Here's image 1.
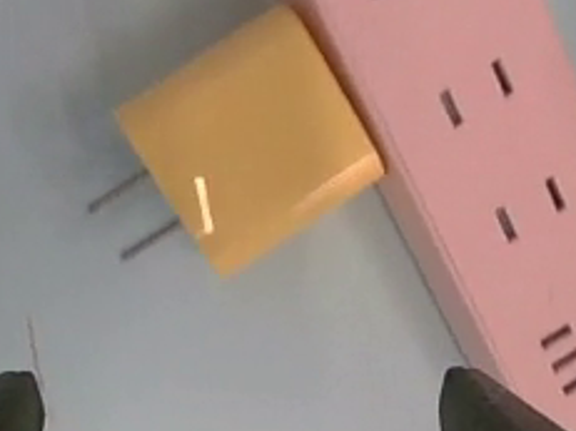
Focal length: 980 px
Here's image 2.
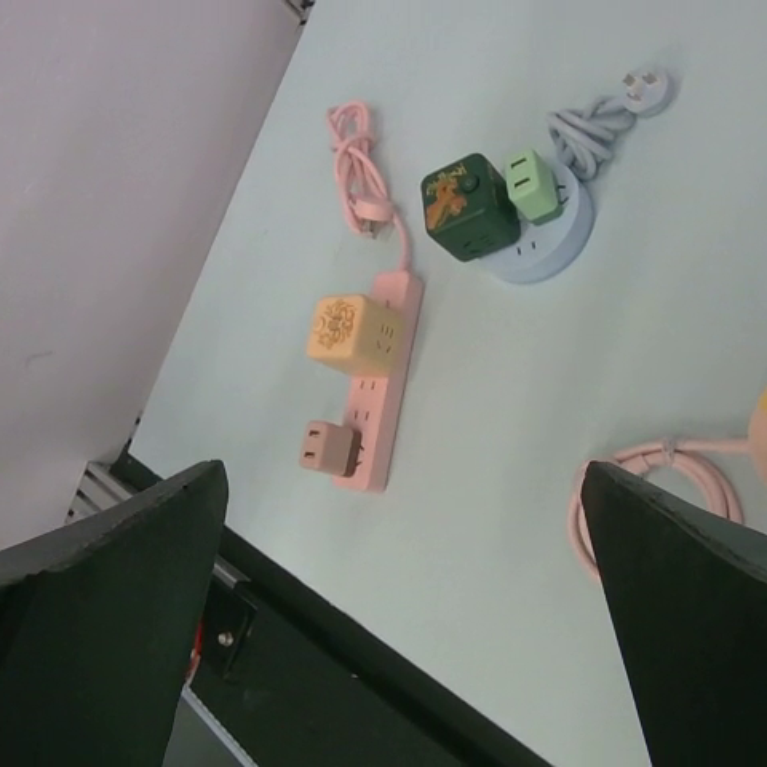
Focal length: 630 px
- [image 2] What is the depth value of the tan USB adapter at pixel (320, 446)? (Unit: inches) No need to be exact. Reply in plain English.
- Roughly 20 inches.
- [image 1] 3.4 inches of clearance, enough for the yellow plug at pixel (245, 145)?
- Yes
